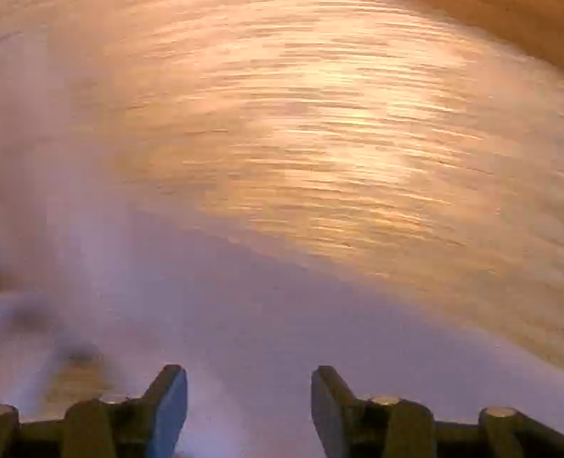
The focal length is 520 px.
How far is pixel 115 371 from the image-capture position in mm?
179

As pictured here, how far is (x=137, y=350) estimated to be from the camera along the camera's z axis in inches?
7.20

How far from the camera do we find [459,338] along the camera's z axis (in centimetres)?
18.1

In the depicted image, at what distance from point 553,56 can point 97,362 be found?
1.019 m

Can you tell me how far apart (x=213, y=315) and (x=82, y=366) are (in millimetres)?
52

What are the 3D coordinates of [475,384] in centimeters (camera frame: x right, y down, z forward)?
(6.9, 5.4, 17.3)

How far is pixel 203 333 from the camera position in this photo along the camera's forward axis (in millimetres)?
185

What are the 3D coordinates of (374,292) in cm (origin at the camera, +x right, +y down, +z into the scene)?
(3.3, 2.3, 19.0)

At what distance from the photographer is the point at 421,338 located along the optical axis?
182 millimetres

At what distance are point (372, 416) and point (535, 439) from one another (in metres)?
0.031

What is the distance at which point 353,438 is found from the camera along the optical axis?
0.294 ft

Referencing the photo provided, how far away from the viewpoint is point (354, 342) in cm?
18.3

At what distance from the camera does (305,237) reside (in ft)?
0.658

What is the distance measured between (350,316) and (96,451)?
12.6 cm

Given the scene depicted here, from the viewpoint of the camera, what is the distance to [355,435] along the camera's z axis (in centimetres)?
9.0

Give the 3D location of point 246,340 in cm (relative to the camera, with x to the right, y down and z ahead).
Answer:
(-1.2, 3.9, 18.4)
